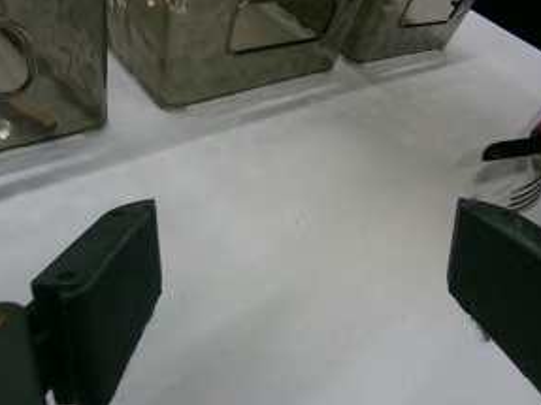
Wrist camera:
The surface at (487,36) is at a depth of 470 mm.
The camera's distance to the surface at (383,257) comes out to 200 mm.
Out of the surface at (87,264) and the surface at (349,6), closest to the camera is the surface at (87,264).
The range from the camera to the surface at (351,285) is 183 mm.
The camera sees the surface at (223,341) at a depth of 151 mm.
